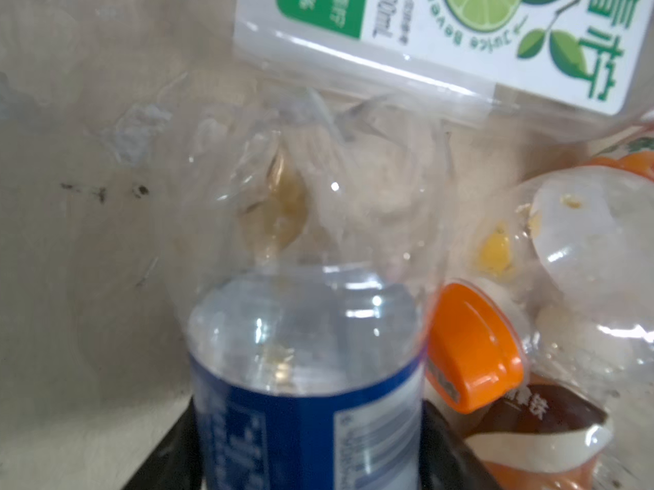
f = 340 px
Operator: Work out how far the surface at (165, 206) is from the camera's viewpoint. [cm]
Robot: 9.8
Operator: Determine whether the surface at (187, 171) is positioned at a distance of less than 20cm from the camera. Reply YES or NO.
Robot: YES.
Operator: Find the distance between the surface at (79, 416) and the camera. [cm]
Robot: 10.3
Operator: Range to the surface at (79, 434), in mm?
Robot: 105
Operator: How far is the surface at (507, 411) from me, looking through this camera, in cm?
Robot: 13.5
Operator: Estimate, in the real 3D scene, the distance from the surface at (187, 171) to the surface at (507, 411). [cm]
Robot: 13.8
